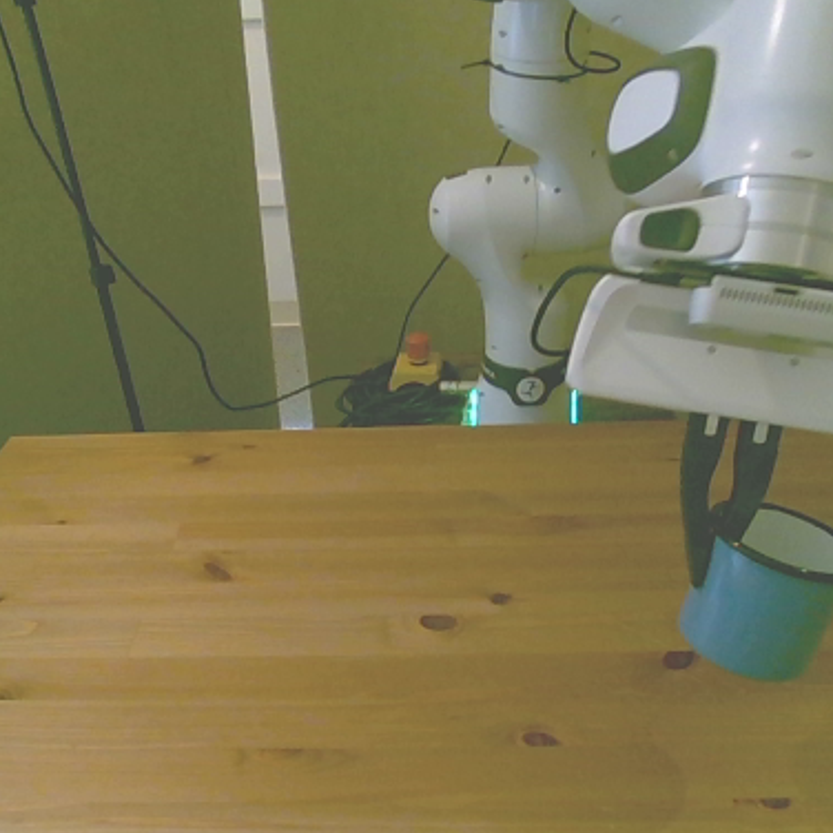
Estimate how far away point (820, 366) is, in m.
0.482
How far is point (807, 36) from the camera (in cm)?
44.8
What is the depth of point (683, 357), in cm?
49.5
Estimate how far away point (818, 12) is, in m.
0.447
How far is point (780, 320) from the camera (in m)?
0.484
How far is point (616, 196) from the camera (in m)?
0.578
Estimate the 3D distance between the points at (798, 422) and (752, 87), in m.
0.181
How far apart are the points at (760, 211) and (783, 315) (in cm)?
6.0
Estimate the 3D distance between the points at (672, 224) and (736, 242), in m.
0.035
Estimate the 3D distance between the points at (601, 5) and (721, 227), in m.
0.308
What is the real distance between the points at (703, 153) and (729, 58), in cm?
5.0
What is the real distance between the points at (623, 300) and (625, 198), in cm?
11.1
